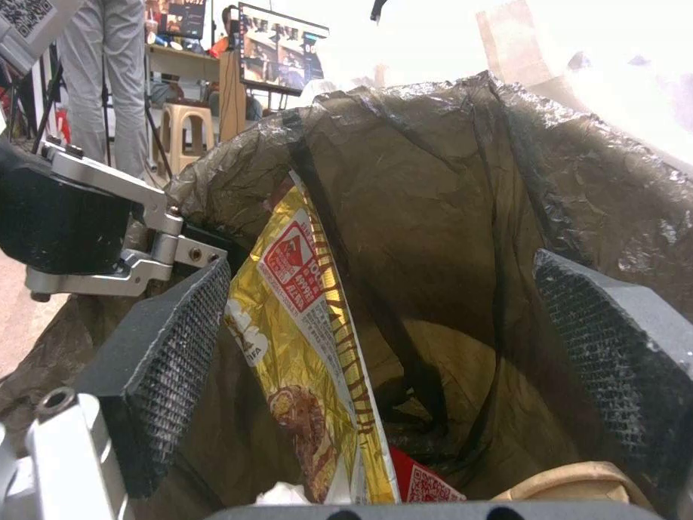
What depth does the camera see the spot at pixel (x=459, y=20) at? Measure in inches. 14.1 in
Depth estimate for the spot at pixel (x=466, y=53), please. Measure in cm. 32.4 cm
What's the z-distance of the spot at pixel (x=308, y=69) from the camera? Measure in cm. 198.7 cm
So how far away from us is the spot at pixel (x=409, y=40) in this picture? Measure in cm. 39.9 cm
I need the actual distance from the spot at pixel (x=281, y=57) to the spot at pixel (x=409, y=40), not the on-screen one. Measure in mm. 1708 mm
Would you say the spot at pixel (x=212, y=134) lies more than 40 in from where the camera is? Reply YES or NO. YES
